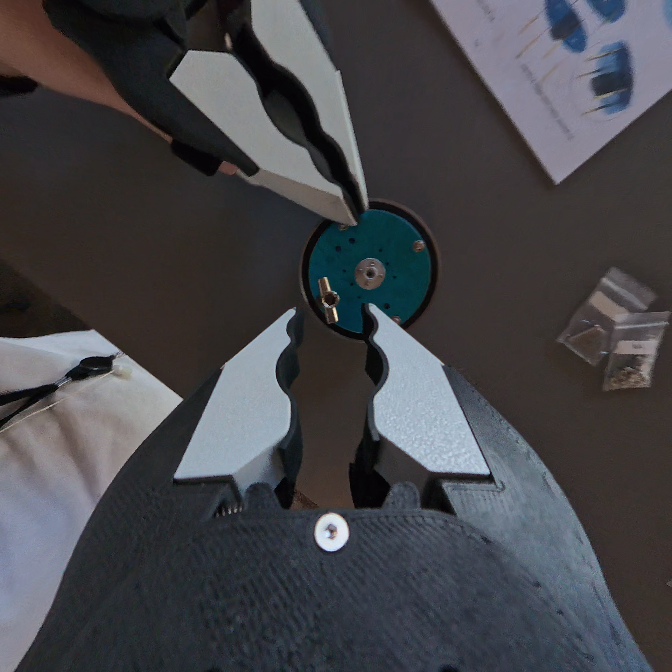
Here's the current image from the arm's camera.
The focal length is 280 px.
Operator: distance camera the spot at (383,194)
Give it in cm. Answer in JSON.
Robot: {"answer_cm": 20.2}
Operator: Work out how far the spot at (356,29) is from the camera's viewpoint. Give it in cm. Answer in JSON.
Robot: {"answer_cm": 18.2}
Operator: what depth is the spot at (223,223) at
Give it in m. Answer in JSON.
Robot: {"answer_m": 0.207}
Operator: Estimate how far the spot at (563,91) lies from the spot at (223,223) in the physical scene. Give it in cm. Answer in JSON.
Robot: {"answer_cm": 24.7}
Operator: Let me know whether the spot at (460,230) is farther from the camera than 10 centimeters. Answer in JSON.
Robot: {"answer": true}
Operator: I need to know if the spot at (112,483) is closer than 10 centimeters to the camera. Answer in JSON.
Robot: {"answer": true}
